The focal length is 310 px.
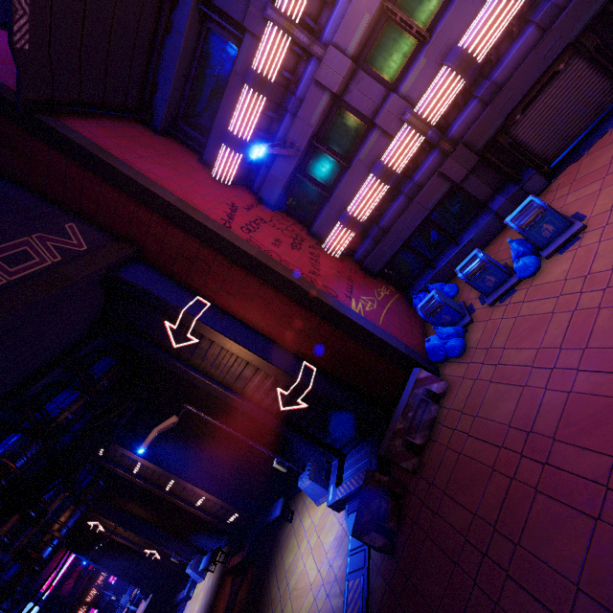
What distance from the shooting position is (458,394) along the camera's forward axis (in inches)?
306

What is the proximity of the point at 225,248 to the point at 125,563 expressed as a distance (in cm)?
3012

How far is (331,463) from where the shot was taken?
11438 mm

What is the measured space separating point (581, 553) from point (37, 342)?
10.7 m

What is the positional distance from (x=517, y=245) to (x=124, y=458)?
57.0 ft

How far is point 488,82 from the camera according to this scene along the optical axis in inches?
339

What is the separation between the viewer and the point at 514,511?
5.08 meters

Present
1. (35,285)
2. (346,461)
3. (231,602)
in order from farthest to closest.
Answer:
(231,602) → (346,461) → (35,285)

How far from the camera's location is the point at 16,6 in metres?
6.07

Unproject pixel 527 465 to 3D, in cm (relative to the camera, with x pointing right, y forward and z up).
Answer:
(383, 532, -277)

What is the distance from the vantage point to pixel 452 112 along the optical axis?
30.5 ft

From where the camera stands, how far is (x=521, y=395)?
6184 millimetres

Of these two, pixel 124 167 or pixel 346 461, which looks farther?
pixel 346 461

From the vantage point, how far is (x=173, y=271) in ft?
29.9

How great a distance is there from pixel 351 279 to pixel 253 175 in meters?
5.36

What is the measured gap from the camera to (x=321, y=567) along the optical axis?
28.6 feet

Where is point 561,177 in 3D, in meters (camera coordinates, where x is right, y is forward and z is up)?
(7.51, 9.02, 3.79)

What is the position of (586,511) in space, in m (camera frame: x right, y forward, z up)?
(3.91, 4.27, -2.86)

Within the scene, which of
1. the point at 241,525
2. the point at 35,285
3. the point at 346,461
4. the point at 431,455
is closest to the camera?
the point at 35,285

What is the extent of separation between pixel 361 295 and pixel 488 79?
7.11 m

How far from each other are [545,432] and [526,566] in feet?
6.77

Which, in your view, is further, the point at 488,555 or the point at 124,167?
the point at 124,167

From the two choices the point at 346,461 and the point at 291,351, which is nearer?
the point at 291,351
